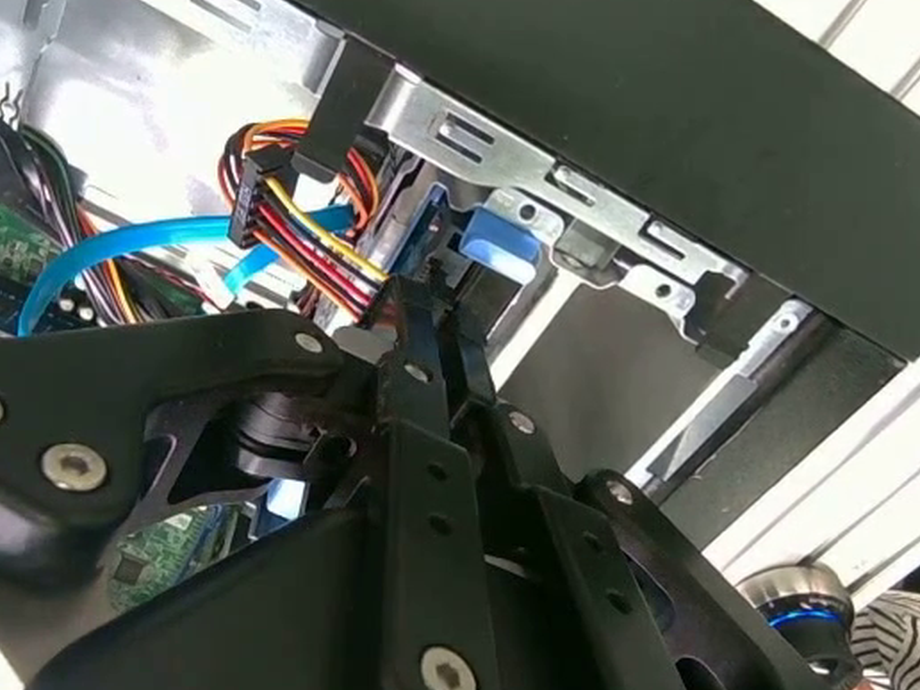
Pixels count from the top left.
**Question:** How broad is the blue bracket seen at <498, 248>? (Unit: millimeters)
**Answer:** 10 mm.

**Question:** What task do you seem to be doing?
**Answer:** Working on parts or cables inside a computer

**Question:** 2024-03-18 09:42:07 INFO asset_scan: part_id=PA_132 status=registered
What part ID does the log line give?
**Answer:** PA_132

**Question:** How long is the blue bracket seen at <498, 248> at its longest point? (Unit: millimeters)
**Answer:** 17 mm.

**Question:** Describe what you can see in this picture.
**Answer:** A black robotic gripper reaches into an open metal computer case with coloured power wires, a flat blue cable, green circuit boards and blue plastic parts.

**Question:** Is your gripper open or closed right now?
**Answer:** My gripper looks closed, or very nearly so.

